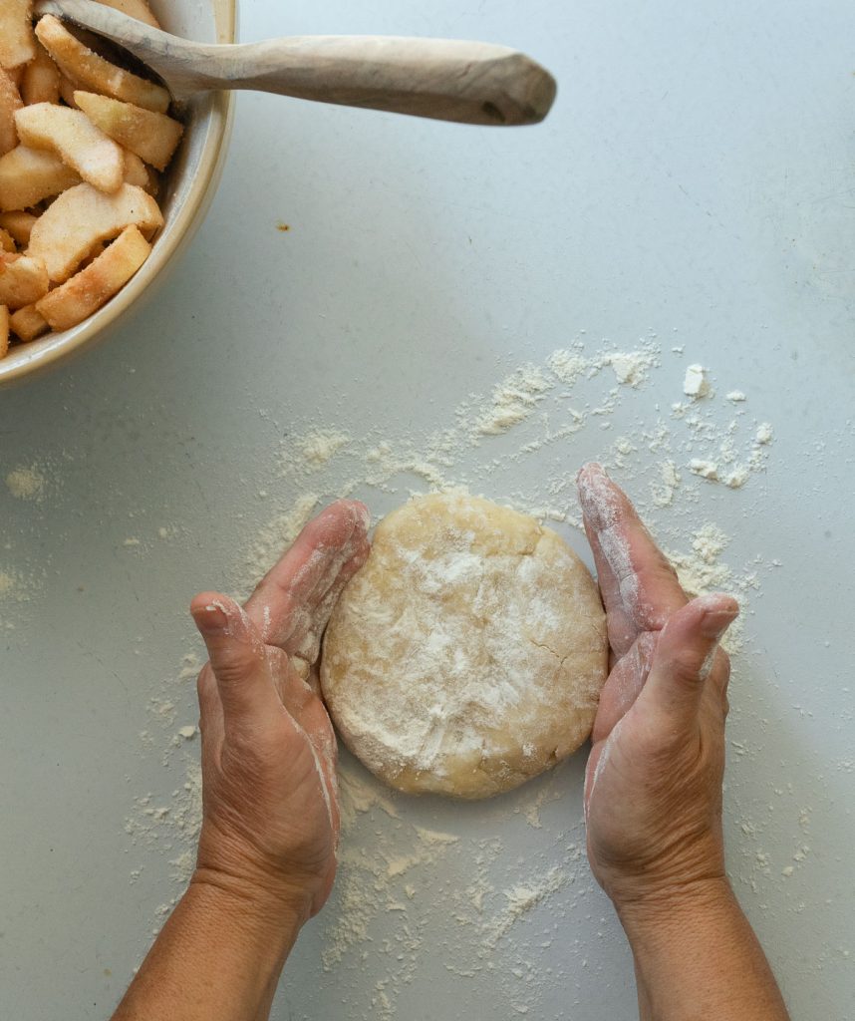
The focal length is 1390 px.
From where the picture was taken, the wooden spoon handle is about 500 millimeters away.
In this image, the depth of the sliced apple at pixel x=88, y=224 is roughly 581 millimeters.
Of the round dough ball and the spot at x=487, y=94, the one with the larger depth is the round dough ball.
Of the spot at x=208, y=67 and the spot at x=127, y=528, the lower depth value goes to the spot at x=208, y=67.
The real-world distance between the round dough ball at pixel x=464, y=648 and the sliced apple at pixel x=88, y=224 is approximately 251 millimeters.
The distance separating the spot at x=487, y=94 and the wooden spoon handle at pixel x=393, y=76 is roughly 39 millimeters.
